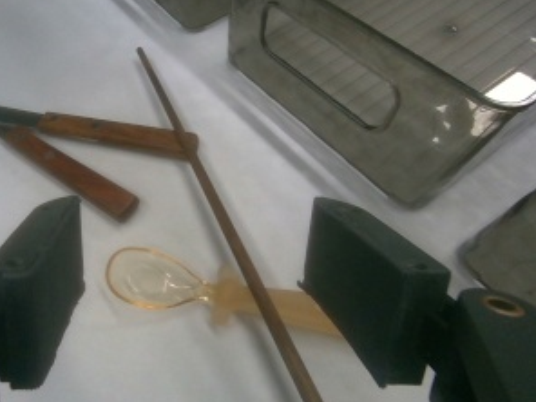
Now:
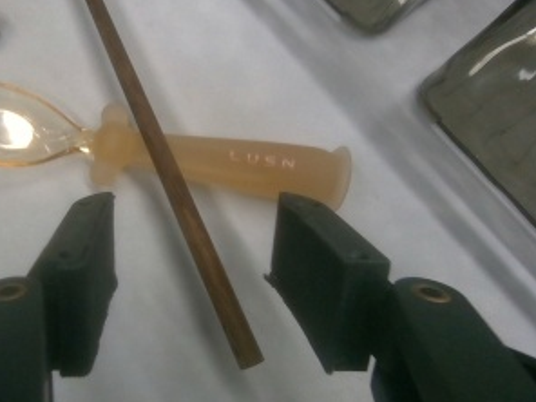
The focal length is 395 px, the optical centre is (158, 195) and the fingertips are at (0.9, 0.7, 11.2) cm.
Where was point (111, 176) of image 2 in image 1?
[225, 317]
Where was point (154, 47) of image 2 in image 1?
[250, 220]
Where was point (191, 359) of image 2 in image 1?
out of view
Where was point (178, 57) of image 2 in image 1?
[268, 227]
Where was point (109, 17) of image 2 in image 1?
[219, 199]
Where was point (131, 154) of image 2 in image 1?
[240, 302]
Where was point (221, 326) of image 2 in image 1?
out of view
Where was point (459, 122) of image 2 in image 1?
[495, 278]
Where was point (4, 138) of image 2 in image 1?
[148, 288]
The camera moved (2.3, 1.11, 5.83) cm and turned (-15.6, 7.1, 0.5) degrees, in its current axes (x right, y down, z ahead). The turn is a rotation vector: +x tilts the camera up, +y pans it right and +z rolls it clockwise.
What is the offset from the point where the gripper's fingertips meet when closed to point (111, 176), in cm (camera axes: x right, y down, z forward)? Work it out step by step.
Match in image 1: (225, 317)
Lens distortion: small
Corrected for the turn = (225, 317) rotated by (15.6, -7.1, -0.5) degrees = (174, 205)
Shift in x = 174 - 111 = 63 px
Pixels from centre = 174 - 158 = 16 px
Depth = (focal length · move right - pixels from centre · move ahead) / shift = (395 · 2.3 - 16 · 5.83) / 63 = (908.5 - 93.28) / 63 = 815.22 / 63 = 12.9 cm
Right of the camera = (x - centre x) · depth / focal length = (111 - 158) · 12.9 / 395 = -1.5 cm
Down from the camera = (y - centre y) · depth / focal length = (176 - 195) · 12.9 / 395 = -0.6 cm
From the fingertips = (right, down, depth) - fingertips = (-1.5, -0.6, 12.9) - (0.9, 0.7, 11.2) = (-2.4, -1.3, 1.7) cm
Between the fingers? no
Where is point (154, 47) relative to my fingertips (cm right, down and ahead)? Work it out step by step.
Match in image 1: (250, 220)
Lens distortion: small
Corrected for the turn = (250, 220) rotated by (15.6, -7.1, -0.5) degrees = (200, 111)
Shift in y = 111 - 47 = 64 px
Pixels from centre = 111 - 195 = -84 px
Depth = (focal length · move down - pixels from centre · move ahead) / shift = (395 · 1.11 - (-84) · 5.83) / 64 = (438.45 - (-489.72)) / 64 = 928.17 / 64 = 14.5 cm
Right of the camera = (x - centre x) · depth / focal length = (154 - 158) · 14.5 / 395 = -0.1 cm
Down from the camera = (y - centre y) · depth / focal length = (47 - 195) · 14.5 / 395 = -5.4 cm
From the fingertips = (right, down, depth) - fingertips = (-0.1, -5.4, 14.5) - (0.9, 0.7, 11.2) = (-1.0, -6.1, 3.3) cm
Between the fingers? no
